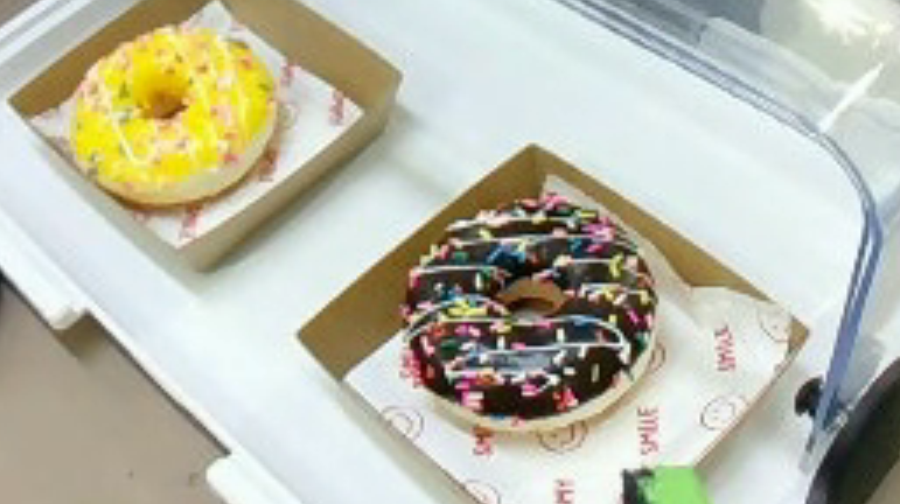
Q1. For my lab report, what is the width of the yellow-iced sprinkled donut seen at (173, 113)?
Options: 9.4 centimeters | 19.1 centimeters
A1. 9.4 centimeters

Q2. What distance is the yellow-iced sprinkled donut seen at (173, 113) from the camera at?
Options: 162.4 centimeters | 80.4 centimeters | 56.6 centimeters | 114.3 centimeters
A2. 56.6 centimeters

